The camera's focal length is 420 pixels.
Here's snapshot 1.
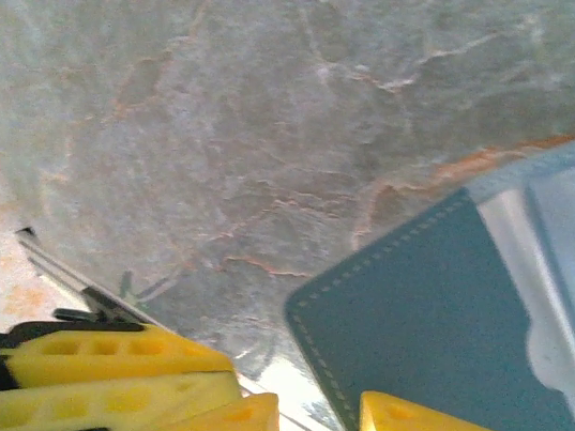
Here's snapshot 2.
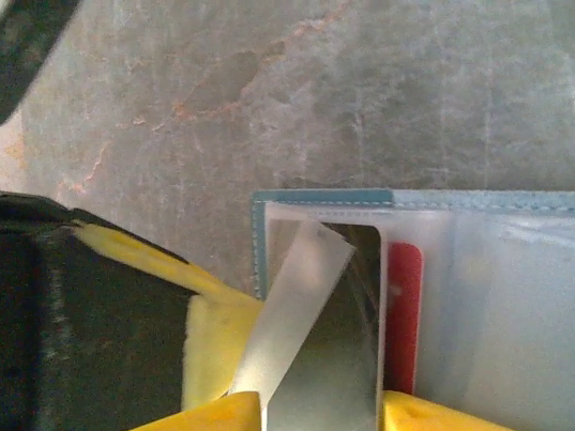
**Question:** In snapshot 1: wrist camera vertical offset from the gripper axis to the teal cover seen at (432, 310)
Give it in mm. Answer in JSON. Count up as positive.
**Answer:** {"up_mm": 13}

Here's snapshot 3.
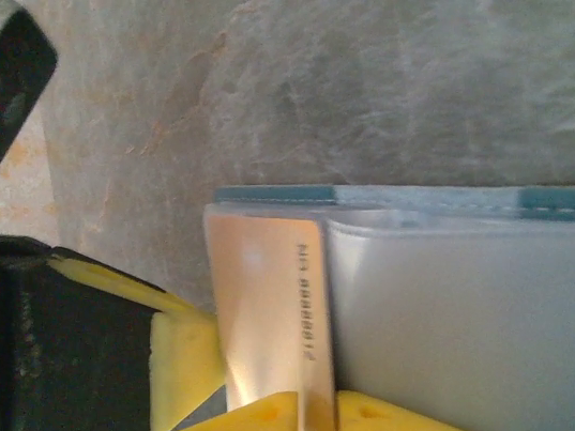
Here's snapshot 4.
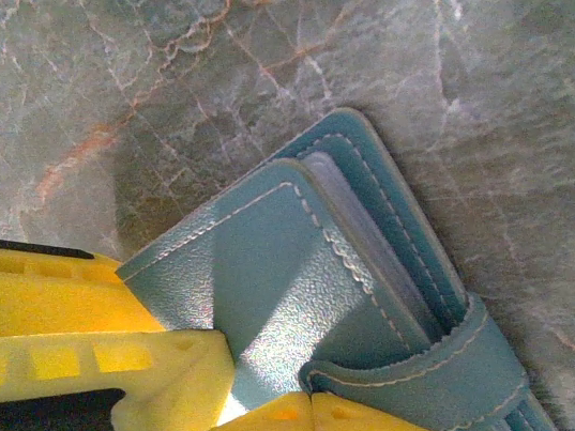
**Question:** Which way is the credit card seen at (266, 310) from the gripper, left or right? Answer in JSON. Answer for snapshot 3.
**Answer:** {"result": "left"}

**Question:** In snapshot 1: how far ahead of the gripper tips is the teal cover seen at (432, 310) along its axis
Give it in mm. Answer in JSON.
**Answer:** {"result_mm": 21}

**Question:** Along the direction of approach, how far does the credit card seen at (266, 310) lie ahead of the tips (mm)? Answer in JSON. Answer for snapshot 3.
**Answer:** {"result_mm": 19}

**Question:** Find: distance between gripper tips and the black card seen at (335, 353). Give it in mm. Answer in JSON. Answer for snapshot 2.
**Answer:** {"result_mm": 13}

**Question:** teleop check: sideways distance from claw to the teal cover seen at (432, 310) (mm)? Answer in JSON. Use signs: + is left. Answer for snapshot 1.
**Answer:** {"left_mm": -29}

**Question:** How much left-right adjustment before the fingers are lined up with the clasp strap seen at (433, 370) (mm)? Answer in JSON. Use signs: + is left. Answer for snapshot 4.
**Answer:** {"left_mm": -20}

